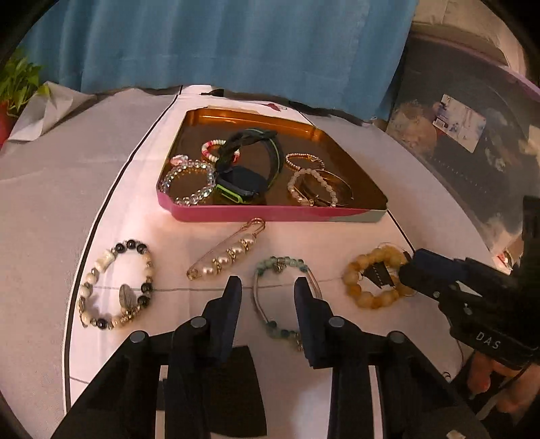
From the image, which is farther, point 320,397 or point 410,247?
point 410,247

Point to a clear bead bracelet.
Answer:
(187, 182)

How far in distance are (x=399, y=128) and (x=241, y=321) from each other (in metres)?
0.750

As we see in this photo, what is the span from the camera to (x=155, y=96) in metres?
0.393

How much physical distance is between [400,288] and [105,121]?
527 millimetres

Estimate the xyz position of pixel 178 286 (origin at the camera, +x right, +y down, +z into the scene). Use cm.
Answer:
(-5.8, 3.6, 12.2)

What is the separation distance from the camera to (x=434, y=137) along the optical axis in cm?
41.1

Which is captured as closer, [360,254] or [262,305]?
[262,305]

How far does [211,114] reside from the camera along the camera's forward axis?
0.317 meters

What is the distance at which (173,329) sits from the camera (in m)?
0.103

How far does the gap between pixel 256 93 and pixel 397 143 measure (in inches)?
17.97

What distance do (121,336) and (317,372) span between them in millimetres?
120

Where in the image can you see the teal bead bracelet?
[284, 297]

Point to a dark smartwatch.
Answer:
(246, 165)

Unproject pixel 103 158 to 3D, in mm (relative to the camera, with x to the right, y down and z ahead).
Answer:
(-214, -93, 195)

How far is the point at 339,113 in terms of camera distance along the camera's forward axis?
1.878 feet

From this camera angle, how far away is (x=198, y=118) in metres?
0.310

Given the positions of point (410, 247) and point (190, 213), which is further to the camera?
point (410, 247)

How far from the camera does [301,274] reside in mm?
150

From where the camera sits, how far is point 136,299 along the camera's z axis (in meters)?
0.107
